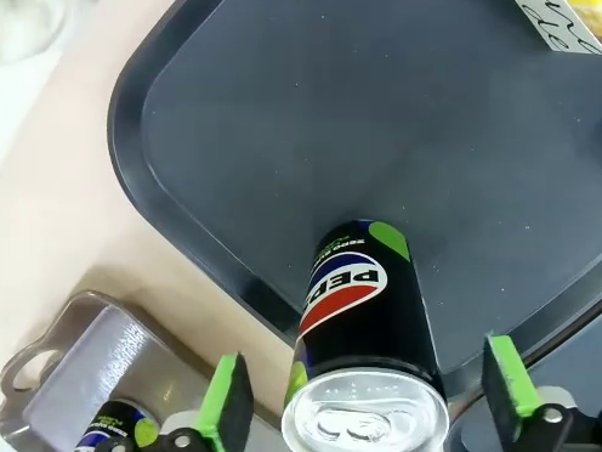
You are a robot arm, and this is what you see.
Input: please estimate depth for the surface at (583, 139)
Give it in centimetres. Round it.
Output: The distance between the lens and the surface at (583, 139) is 18 centimetres.
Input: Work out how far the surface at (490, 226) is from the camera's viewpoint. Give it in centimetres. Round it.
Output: The camera is separated from the surface at (490, 226) by 21 centimetres.
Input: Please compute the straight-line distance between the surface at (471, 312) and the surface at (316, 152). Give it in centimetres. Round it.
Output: The distance of the surface at (471, 312) from the surface at (316, 152) is about 13 centimetres.
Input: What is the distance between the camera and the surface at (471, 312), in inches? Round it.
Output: The distance from the camera to the surface at (471, 312) is 9 inches.
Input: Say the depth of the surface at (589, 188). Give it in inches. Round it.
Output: From where the picture was taken, the surface at (589, 188) is about 8 inches away.
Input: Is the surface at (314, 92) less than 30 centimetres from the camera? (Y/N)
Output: Y.
